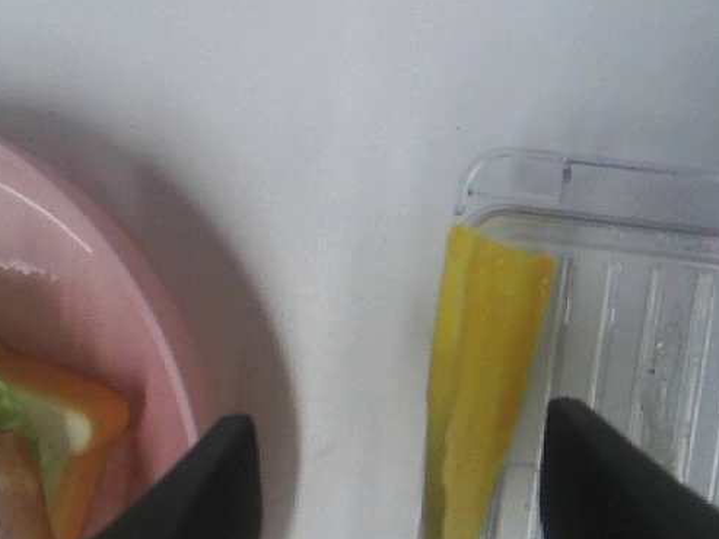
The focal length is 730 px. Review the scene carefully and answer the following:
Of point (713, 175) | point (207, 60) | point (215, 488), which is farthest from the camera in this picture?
point (207, 60)

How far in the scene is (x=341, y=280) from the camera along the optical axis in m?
0.191

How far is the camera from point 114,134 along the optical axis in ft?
0.657

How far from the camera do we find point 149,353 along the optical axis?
189 mm

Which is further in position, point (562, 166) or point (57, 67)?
point (57, 67)

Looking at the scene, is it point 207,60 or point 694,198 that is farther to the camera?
point 207,60

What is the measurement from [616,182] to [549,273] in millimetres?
27

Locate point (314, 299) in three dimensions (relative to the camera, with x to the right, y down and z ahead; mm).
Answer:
(-12, 8, 193)

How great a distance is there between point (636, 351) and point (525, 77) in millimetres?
73

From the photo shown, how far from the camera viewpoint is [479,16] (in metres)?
0.181

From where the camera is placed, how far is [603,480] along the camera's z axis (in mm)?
91

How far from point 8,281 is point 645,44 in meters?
0.175

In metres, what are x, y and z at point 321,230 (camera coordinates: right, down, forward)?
(-0.010, -0.010, 0.191)

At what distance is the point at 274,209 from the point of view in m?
0.193

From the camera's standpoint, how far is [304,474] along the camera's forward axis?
0.646 ft

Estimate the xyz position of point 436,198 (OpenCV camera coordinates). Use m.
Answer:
(0.020, -0.018, 0.186)

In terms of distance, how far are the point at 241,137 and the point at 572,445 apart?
125 mm

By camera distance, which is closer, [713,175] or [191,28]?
[713,175]

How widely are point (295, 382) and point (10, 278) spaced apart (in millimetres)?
82

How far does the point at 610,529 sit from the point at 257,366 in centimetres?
12.3

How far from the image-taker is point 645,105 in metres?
0.175

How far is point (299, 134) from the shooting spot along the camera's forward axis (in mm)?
191

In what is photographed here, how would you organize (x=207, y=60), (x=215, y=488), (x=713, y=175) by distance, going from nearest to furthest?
(x=215, y=488)
(x=713, y=175)
(x=207, y=60)
